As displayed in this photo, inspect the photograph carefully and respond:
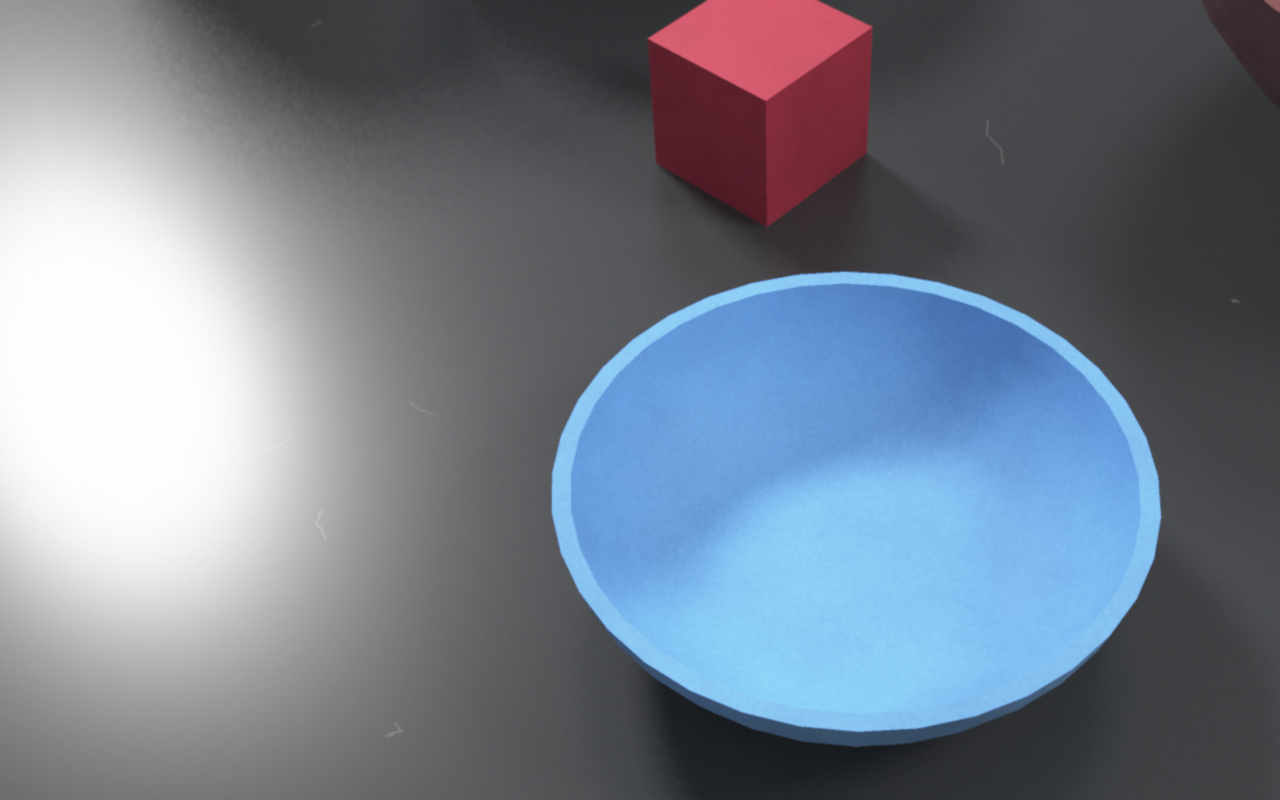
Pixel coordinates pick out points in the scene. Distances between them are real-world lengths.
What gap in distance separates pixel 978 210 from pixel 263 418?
150 mm

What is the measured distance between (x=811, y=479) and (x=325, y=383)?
97mm

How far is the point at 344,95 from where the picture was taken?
404 mm

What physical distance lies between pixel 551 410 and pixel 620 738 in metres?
0.074

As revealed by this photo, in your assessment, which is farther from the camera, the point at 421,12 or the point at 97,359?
the point at 421,12

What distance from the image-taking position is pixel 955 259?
0.354m

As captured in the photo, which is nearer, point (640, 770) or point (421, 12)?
point (640, 770)

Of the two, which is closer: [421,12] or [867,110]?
[867,110]

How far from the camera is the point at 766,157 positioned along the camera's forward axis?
35.1cm

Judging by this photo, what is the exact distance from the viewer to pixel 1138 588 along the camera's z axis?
0.264 meters

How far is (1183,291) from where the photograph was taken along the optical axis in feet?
1.129

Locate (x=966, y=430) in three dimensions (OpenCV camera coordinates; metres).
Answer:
(0.057, 0.005, 0.311)

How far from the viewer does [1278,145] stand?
37.3cm

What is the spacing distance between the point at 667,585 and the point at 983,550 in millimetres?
54

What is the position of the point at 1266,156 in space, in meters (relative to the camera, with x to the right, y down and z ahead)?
(0.131, -0.051, 0.371)

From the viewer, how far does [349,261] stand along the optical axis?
1.196 ft

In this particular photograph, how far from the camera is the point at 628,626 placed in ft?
0.868
